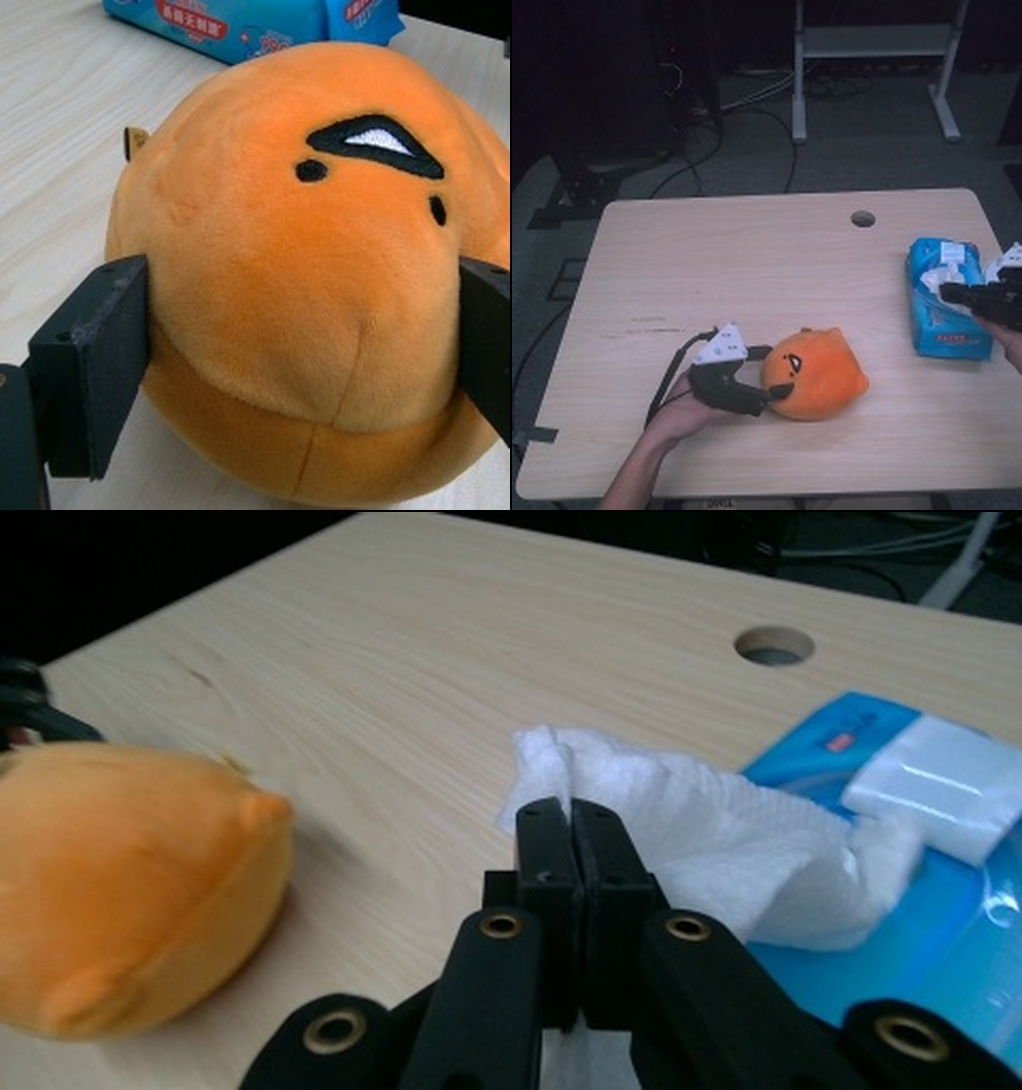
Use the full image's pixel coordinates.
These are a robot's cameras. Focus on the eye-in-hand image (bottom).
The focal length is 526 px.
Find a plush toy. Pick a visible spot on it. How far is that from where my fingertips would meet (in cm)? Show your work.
Where the fingertips would meet: at (552, 831), depth ≈ 11.2 cm
Plush toy: at (121, 884), depth ≈ 17.9 cm
Ahead = object depth - fingertip depth = 17.9 - 11.2 = 6.7 cm
Right of the fingertips ≈ -14.3 cm
Down from the fingertips ≈ 2.2 cm
Total distance = sqrt(ahead^2 + right^2 + down^2) = sqrt(6.7^2 + (-14.3)^2 + 2.2^2) = 15.9 cm
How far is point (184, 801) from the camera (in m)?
0.201
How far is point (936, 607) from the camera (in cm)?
139.5
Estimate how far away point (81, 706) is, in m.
0.453
